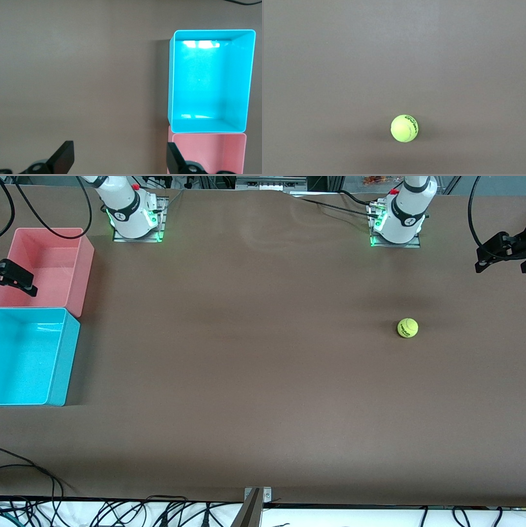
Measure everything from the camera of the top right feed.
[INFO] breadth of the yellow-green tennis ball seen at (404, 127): 6.7cm
